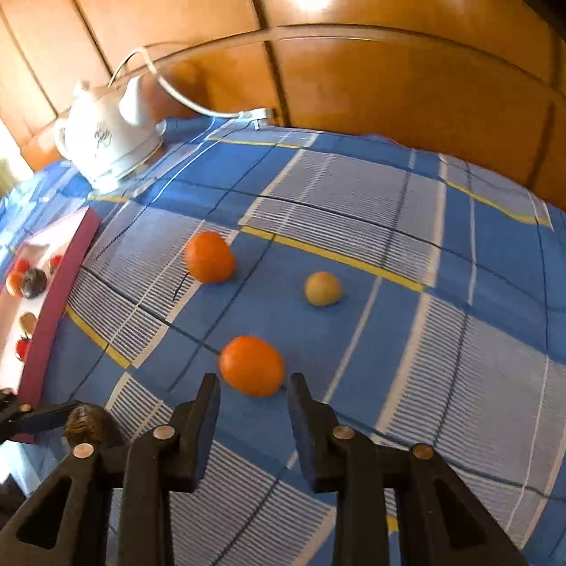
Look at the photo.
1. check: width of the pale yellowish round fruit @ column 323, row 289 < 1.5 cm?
no
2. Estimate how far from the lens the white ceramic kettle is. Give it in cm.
29.4 cm
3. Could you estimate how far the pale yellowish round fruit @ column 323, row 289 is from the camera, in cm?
17.8 cm
